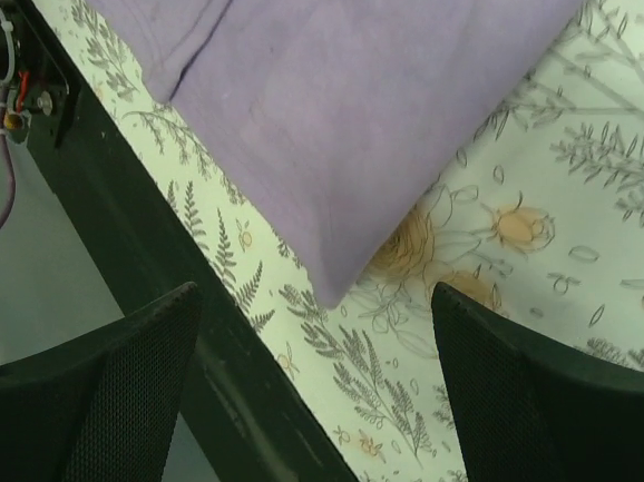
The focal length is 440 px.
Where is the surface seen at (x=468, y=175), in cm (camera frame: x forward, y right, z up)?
(16.7, 5.6, 2.5)

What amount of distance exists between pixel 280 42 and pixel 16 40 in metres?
0.284

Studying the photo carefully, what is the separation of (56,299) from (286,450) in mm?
309

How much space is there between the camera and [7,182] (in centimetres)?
44.9

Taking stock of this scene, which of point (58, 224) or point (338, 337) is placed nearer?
point (338, 337)

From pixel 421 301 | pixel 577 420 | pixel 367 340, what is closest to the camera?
pixel 577 420

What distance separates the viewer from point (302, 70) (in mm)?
204

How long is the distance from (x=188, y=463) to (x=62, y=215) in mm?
242

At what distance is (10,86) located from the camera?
0.379 m

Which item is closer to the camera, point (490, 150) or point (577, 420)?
point (577, 420)

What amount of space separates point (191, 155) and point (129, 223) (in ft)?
0.309

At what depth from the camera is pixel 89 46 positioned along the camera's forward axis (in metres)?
0.311

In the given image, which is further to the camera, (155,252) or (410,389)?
(155,252)

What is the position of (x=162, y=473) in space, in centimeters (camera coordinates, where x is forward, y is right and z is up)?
(11.5, -4.2, -6.1)

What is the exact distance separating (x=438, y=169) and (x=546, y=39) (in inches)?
2.23

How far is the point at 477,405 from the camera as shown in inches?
4.23

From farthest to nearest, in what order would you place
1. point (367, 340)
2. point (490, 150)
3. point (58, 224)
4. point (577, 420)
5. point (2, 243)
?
point (2, 243) > point (58, 224) > point (367, 340) > point (490, 150) > point (577, 420)

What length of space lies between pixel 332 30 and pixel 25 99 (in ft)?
1.094

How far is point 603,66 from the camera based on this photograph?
0.135 meters

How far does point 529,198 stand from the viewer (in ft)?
0.511

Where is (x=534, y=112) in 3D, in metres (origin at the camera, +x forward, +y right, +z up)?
(0.149, 0.073, 0.044)

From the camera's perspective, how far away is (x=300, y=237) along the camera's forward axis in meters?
0.224

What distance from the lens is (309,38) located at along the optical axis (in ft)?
0.650
